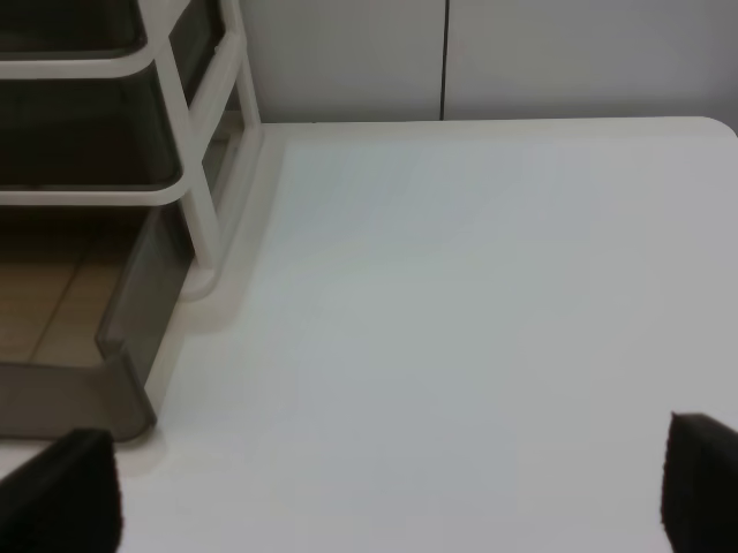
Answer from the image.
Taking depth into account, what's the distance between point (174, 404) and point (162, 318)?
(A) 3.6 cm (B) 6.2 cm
(B)
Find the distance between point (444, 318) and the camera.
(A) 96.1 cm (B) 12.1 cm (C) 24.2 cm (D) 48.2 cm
(D)
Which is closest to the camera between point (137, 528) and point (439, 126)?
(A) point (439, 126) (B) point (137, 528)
(B)
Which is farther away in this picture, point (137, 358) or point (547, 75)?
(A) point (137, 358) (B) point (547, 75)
(B)
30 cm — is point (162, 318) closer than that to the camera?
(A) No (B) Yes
(A)
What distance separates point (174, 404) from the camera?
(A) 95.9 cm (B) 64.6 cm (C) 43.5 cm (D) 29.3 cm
(C)
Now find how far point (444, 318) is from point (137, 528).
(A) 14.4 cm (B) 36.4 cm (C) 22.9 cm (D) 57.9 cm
(C)
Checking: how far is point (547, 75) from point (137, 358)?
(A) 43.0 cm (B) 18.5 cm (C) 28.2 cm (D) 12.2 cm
(A)
